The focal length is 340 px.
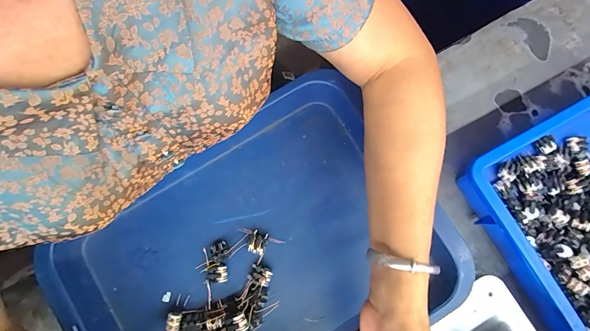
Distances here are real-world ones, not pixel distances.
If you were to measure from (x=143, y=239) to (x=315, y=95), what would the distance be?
10.17 inches

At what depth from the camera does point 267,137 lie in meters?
0.410

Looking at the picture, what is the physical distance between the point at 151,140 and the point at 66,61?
8.3cm

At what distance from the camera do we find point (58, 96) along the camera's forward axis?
0.580 feet

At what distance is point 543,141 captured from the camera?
0.423 metres

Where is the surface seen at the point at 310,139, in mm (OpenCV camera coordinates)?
(18, -31, 408)

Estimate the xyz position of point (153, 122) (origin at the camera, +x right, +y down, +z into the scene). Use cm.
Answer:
(-10.0, -3.1, 24.1)

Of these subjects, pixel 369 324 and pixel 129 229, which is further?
pixel 129 229

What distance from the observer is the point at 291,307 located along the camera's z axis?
0.381 meters

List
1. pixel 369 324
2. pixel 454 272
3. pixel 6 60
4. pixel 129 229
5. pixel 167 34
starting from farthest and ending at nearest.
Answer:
pixel 129 229
pixel 454 272
pixel 369 324
pixel 167 34
pixel 6 60

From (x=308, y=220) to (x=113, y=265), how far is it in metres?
0.228

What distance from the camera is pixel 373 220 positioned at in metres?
0.294

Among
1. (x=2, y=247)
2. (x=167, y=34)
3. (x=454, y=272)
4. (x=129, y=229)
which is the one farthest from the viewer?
(x=129, y=229)

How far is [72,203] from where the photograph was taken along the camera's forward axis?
226 mm

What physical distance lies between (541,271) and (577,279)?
0.084 meters

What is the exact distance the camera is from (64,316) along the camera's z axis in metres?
0.342

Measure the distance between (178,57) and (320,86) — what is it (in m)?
0.209

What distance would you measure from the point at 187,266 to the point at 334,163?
0.203m

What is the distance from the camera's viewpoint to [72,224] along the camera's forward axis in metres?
0.232

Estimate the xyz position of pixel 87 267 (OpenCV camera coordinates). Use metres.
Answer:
(-0.233, 0.114, 0.383)

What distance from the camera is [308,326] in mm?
380

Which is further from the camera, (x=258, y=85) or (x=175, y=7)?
(x=258, y=85)

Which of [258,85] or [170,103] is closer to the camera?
[170,103]
